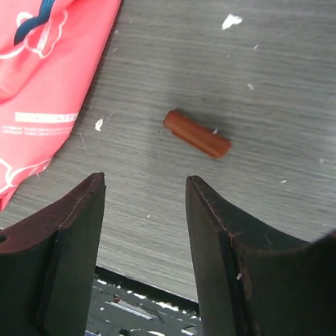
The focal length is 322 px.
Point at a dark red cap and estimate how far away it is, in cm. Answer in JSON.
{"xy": [197, 133], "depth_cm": 19.0}
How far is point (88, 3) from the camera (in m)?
0.185
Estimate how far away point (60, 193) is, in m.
0.250
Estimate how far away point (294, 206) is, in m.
0.190
